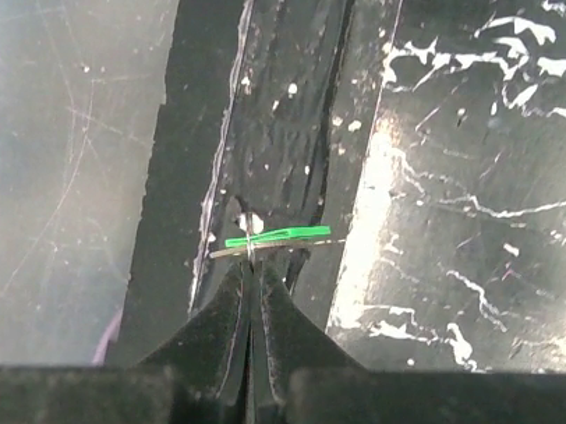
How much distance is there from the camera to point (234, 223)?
0.368 metres

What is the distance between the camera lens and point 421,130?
319 millimetres

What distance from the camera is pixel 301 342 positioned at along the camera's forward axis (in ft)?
0.293

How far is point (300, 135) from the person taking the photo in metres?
0.349

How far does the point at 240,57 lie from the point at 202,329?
292mm

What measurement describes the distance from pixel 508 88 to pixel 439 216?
79 millimetres

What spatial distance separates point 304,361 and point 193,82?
0.317m

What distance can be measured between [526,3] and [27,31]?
36.4 cm

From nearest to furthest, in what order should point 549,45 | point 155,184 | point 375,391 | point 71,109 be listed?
1. point 375,391
2. point 549,45
3. point 155,184
4. point 71,109

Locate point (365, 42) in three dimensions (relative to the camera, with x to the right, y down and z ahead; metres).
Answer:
(0.050, -0.102, 0.329)

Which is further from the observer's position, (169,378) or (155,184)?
(155,184)

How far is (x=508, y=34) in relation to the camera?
29.9cm

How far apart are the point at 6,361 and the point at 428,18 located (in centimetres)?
41.9

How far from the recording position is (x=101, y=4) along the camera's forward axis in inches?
15.71

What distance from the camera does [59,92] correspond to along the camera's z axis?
41.7 cm

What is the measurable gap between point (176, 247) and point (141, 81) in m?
0.122

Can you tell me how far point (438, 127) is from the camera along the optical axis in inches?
12.40

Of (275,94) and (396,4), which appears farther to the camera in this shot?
(275,94)

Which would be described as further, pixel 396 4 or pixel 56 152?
pixel 56 152

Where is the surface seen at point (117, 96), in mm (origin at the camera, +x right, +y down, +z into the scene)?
(-122, -85, 396)

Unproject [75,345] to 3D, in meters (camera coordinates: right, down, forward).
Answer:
(-0.162, 0.104, 0.421)

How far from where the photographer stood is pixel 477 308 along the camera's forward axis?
1.022 ft

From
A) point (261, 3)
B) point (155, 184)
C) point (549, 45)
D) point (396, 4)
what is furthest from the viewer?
point (155, 184)
